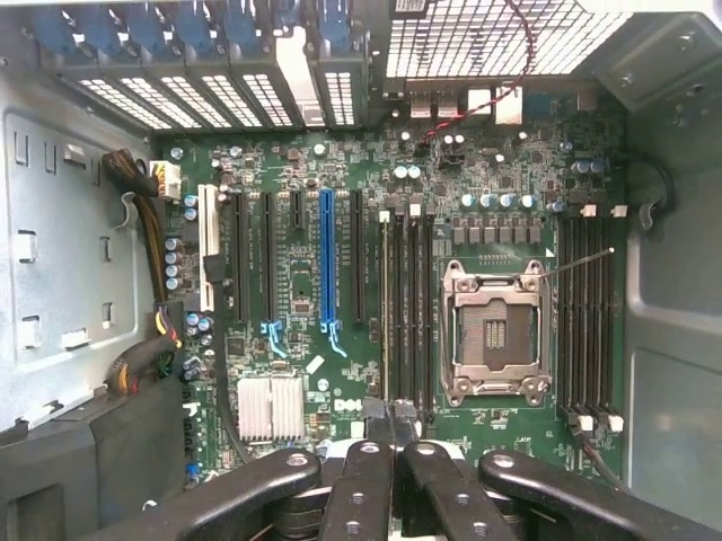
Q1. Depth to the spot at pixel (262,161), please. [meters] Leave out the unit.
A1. 0.315

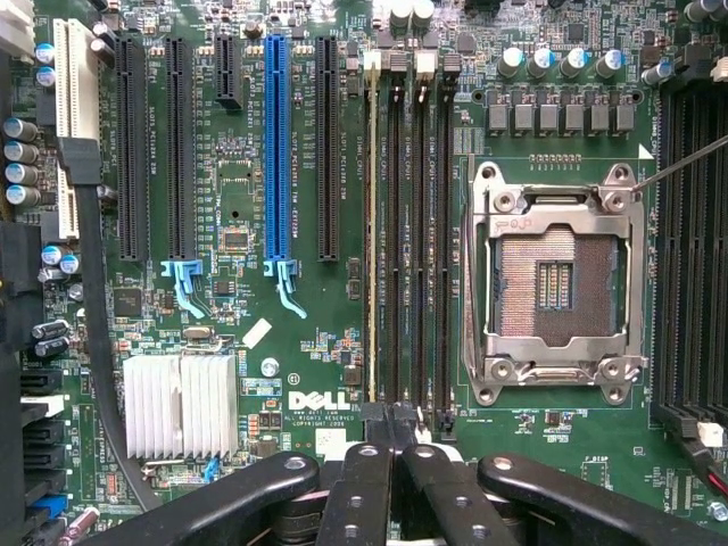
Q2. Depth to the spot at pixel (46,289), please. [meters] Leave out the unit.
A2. 0.194

